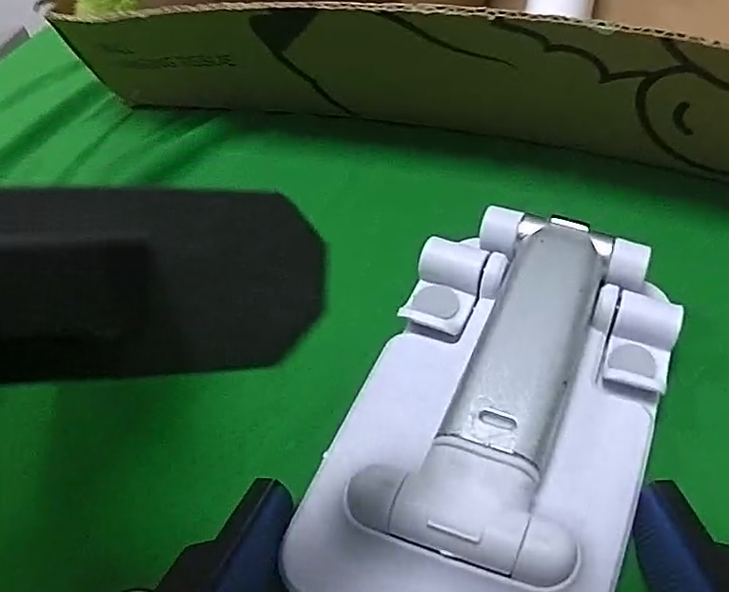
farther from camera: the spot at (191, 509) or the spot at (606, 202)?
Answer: The spot at (606, 202).
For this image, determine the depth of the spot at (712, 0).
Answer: Approximately 20.4 cm.
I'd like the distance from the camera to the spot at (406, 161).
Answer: Approximately 20.8 cm.
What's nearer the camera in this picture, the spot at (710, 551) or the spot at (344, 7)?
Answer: The spot at (710, 551).
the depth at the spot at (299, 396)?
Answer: Approximately 15.3 cm.
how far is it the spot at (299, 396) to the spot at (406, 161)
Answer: Approximately 9.8 cm.
